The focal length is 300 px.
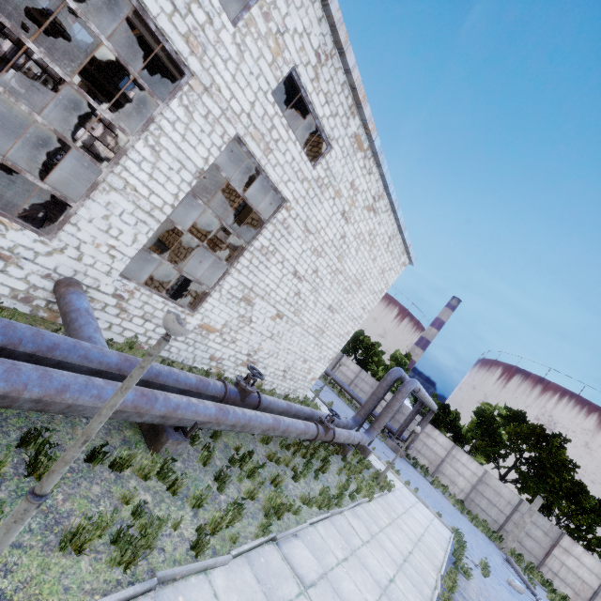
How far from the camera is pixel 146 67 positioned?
66.7ft

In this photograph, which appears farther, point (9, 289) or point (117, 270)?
point (117, 270)

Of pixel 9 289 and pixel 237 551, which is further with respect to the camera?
pixel 9 289

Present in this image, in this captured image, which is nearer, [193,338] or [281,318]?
[193,338]

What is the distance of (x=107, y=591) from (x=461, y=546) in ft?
52.3

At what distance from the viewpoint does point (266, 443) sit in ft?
32.6

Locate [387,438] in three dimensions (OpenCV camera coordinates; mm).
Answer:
(7579, 12003, 26219)

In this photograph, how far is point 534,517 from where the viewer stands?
23.9 metres

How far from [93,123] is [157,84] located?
26808 millimetres

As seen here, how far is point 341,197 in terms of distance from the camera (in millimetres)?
12250

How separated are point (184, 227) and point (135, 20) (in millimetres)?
8771

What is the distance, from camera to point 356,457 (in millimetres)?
15922

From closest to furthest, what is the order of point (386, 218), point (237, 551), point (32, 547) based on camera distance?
point (32, 547) → point (237, 551) → point (386, 218)

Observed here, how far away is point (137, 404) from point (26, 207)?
6.78m

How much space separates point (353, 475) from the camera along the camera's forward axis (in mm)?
13375

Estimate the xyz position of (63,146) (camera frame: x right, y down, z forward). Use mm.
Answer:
(-16176, -10538, 20500)

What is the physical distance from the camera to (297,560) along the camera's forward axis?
6285mm

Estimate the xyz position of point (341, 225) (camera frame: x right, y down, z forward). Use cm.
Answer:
(178, -325, 1309)

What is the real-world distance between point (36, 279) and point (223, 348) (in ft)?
21.1

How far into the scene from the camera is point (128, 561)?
13.2 ft

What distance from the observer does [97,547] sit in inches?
156

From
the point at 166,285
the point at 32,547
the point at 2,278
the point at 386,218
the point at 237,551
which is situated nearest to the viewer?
the point at 32,547

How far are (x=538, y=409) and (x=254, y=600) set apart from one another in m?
94.5
